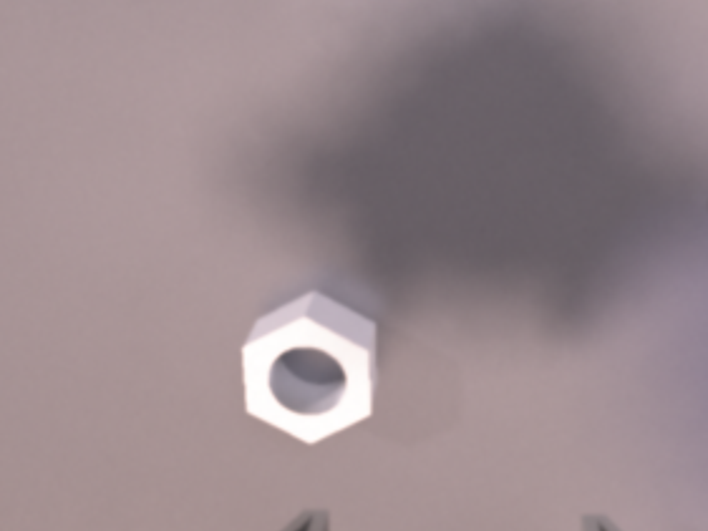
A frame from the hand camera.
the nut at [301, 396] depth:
0.151 m
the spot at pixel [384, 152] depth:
0.139 m
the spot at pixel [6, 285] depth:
0.154 m
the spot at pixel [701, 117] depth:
0.132 m
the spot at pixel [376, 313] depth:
0.148 m
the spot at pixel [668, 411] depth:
0.149 m
